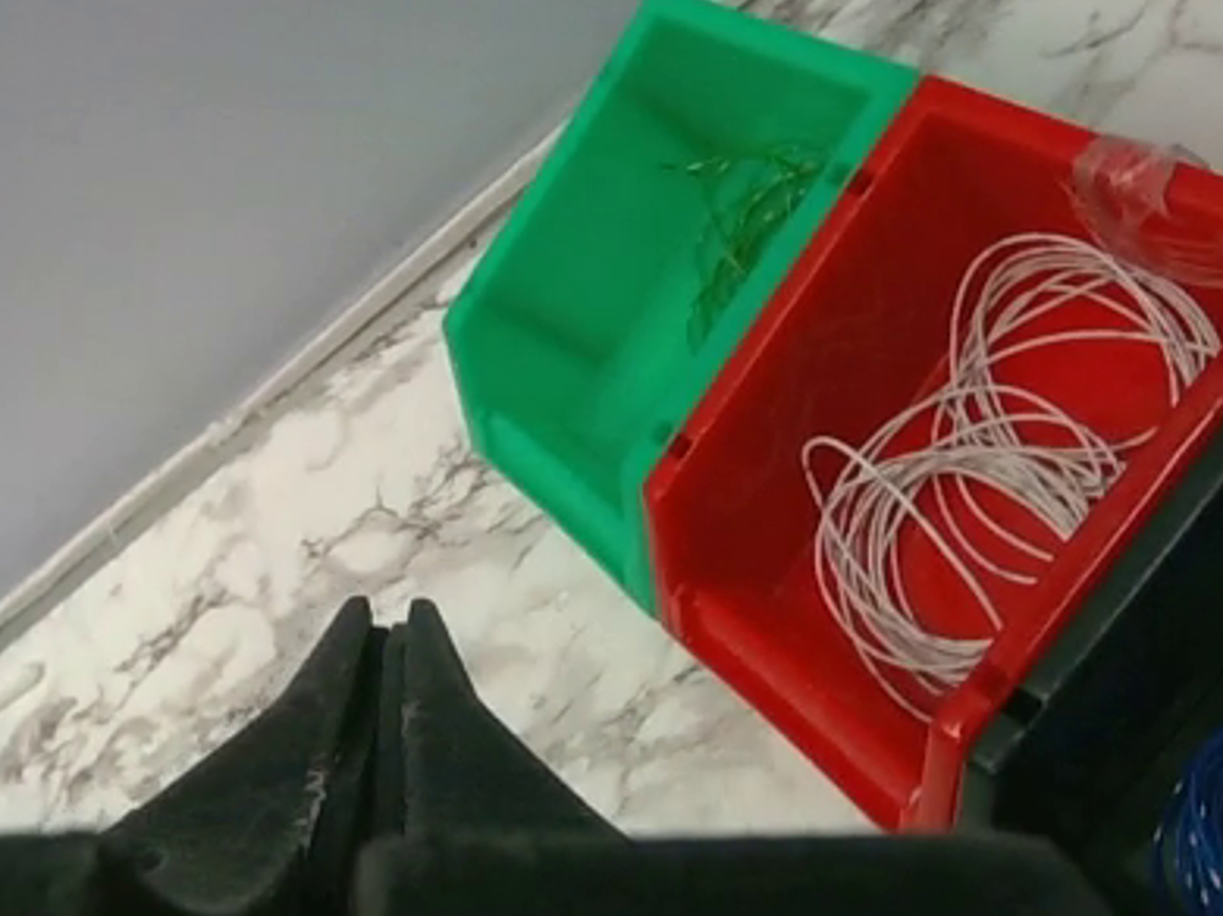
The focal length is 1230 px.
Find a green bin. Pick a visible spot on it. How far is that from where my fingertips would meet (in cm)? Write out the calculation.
Where the fingertips would meet: pixel (397, 628), depth ≈ 14.9 cm
Green bin: pixel (647, 239), depth ≈ 47.0 cm
Forward = object depth − fingertip depth = 47.0 − 14.9 = 32.1 cm
Right of the fingertips ≈ 8.3 cm
Down from the fingertips ≈ -10.6 cm
Straight-line distance = √(forward² + right² + down²) = √(32.1² + 8.3² + (-10.6)²) = 34.8 cm
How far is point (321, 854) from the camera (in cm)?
7.6
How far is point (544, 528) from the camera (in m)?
0.499
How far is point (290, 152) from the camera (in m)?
0.560
